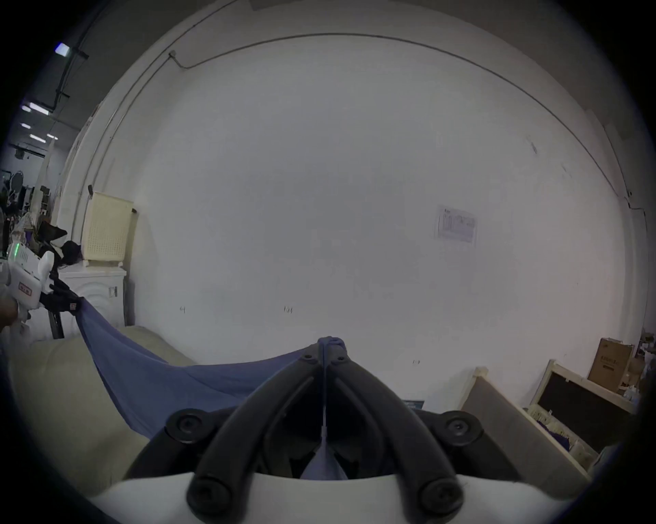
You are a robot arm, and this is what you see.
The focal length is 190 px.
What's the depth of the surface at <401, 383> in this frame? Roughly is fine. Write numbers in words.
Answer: Twenty-nine inches.
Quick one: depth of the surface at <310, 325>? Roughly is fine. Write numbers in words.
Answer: Thirty-one inches.
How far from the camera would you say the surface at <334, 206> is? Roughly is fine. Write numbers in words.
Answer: Thirty-two inches.
